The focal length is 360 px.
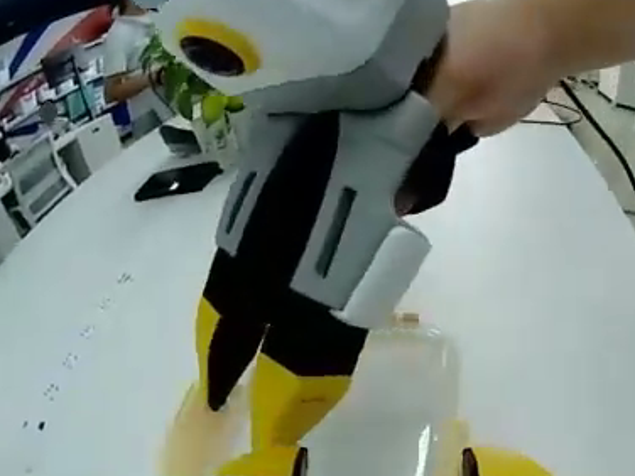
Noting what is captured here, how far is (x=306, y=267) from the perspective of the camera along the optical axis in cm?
10.9

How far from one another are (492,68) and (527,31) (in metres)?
0.024

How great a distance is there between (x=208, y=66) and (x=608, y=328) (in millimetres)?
314

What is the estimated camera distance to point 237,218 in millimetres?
144

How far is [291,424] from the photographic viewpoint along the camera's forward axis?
108mm

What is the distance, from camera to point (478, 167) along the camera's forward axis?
45.4cm

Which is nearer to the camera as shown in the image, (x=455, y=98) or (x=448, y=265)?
(x=455, y=98)

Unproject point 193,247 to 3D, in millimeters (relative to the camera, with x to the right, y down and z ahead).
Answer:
(-154, 8, 423)

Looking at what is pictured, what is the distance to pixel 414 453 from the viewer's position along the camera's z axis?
0.597ft

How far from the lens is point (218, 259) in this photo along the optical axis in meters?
0.149

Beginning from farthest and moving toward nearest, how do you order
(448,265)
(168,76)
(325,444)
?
(168,76) → (448,265) → (325,444)

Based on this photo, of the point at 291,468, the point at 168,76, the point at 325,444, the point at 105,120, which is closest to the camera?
the point at 291,468

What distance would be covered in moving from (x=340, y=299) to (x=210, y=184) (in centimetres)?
51.3

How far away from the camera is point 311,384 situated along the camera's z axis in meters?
0.104

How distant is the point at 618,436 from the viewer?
142 millimetres

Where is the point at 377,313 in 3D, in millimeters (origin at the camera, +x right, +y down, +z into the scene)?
(17, 21, 99)

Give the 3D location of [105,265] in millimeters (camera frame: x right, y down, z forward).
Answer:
(-305, 28, 445)

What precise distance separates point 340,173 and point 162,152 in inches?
32.74

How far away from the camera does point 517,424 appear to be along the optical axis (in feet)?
0.580

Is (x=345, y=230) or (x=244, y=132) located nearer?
(x=345, y=230)

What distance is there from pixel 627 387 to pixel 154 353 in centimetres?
39.5

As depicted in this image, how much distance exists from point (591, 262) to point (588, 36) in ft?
0.870
